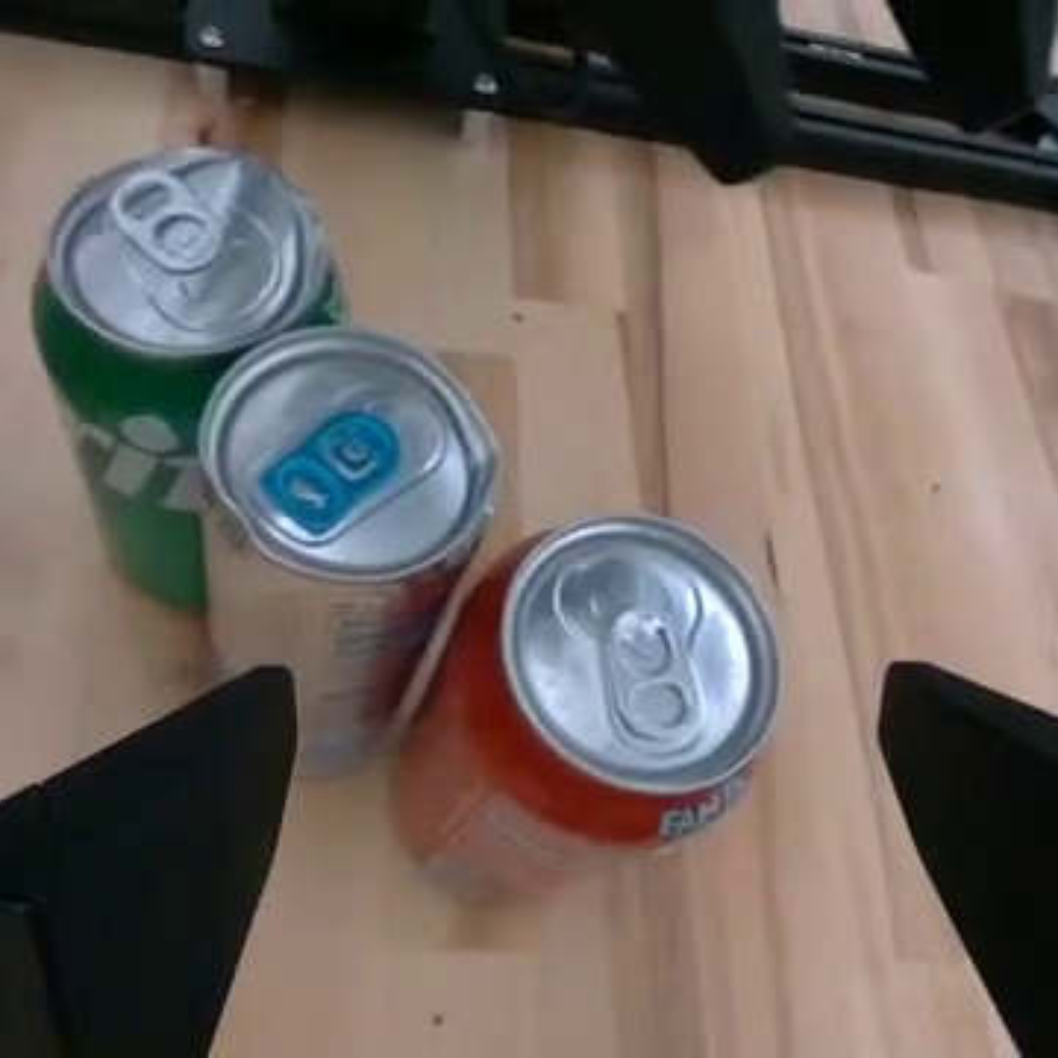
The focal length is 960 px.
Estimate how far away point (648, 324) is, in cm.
37.7
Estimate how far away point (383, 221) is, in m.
0.370
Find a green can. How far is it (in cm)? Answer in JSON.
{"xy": [186, 268], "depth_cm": 18.5}
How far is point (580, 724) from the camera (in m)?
0.167
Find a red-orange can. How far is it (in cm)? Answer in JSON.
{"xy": [586, 736], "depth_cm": 16.6}
